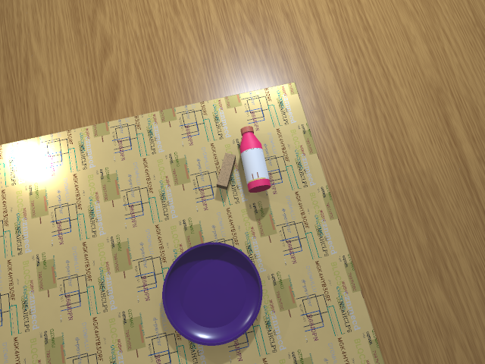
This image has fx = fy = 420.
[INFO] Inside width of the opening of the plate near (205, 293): 20 centimeters
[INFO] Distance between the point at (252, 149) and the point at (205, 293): 33 centimeters
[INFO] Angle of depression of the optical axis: 73°
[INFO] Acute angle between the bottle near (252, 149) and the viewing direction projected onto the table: 14°
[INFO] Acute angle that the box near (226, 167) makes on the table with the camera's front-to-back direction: 11°
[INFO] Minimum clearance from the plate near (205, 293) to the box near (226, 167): 13 centimeters
